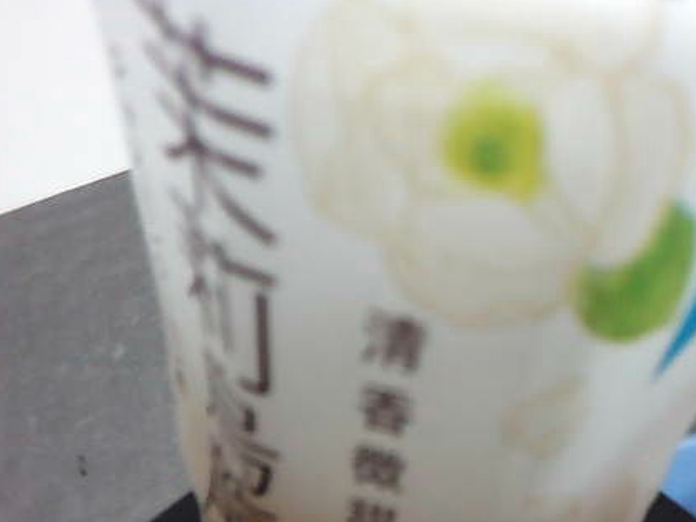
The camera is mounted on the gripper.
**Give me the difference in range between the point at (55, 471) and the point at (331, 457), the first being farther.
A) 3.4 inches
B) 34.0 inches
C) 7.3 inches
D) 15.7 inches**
D)

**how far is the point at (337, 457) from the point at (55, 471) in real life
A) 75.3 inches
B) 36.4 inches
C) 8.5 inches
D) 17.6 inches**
D)

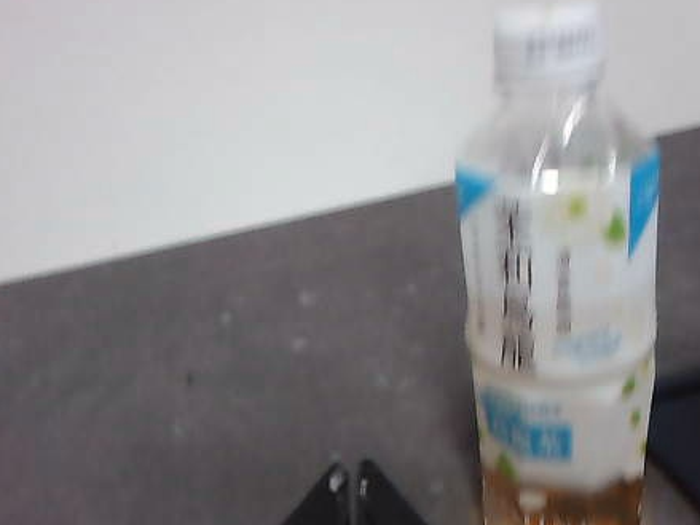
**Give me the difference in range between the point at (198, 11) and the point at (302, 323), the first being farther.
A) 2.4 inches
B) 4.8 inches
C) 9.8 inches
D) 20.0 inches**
B)

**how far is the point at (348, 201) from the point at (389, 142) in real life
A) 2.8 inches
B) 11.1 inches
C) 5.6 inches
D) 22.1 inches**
A)

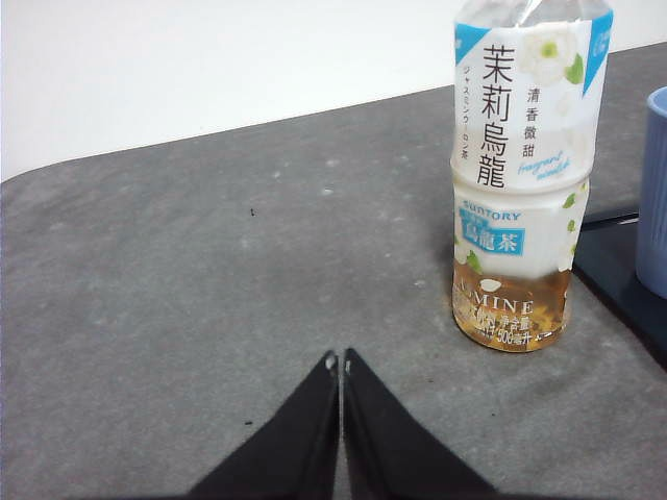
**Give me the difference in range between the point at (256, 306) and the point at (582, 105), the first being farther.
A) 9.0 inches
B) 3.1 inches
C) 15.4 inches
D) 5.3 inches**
D)

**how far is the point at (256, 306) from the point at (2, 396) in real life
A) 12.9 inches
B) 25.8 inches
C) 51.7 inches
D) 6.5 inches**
D)

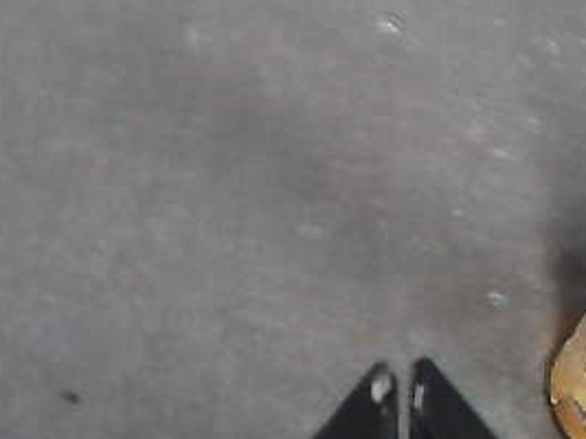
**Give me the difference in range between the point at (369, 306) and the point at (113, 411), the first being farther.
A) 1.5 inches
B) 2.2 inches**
B)

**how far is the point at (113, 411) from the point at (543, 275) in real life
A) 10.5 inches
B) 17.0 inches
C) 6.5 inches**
C)

